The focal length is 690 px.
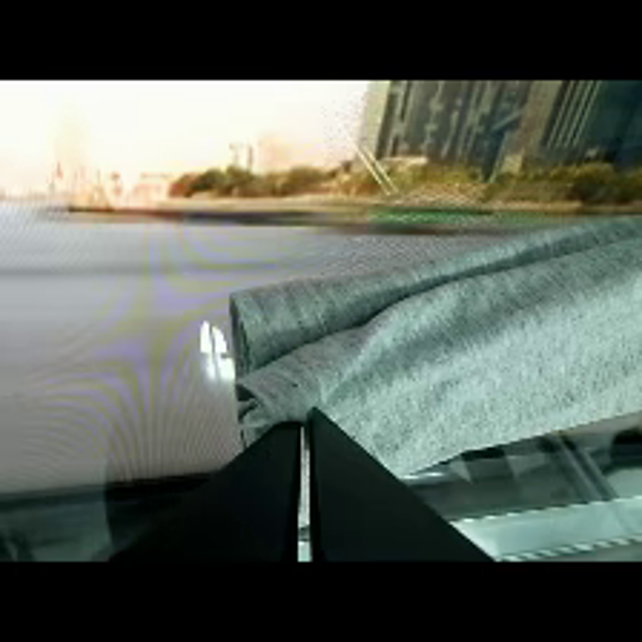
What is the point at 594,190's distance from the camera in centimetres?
23.7

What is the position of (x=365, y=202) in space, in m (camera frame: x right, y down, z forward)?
(0.021, -0.041, 0.216)

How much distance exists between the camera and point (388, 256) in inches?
9.12

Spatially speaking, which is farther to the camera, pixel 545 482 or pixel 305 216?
pixel 545 482

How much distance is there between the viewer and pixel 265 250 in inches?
8.58

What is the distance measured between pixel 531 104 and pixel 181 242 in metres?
0.113

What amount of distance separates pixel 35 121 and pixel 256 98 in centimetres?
5.7

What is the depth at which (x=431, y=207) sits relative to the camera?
0.736ft

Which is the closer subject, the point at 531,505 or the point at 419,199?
the point at 419,199

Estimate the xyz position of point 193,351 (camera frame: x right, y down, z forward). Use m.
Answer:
(-0.036, 0.006, 0.235)

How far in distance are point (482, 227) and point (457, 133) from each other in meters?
0.040

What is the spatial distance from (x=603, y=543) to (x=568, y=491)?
62 mm

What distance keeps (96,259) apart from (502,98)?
0.427 ft

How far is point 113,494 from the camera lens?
0.272 metres

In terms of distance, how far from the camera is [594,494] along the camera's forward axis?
1.101 feet

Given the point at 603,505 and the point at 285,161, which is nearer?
the point at 285,161

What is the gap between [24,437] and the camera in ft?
0.792

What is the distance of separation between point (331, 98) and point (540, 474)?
0.206 meters

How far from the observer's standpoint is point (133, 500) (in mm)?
277

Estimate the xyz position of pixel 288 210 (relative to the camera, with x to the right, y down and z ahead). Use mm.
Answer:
(-3, -37, 210)

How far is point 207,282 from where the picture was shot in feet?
0.720
